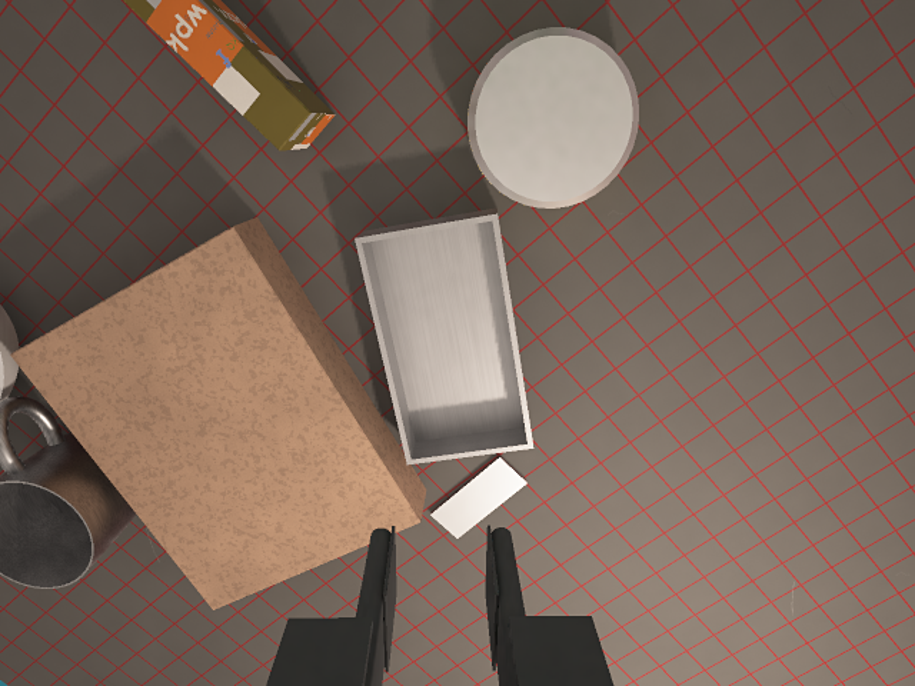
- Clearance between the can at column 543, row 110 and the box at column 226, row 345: 129 millimetres
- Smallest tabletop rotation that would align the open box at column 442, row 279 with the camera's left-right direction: 80°
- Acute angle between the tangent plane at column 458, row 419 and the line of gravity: 90°
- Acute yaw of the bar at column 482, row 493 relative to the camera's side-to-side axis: 45°
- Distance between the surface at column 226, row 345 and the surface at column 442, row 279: 129 millimetres
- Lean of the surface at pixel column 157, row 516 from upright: 90°
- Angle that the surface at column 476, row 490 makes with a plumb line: 90°
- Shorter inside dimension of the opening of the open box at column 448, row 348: 72 millimetres
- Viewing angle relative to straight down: 20°
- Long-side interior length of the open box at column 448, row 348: 136 millimetres
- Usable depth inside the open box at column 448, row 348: 23 millimetres
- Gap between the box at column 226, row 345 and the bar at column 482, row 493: 15 millimetres
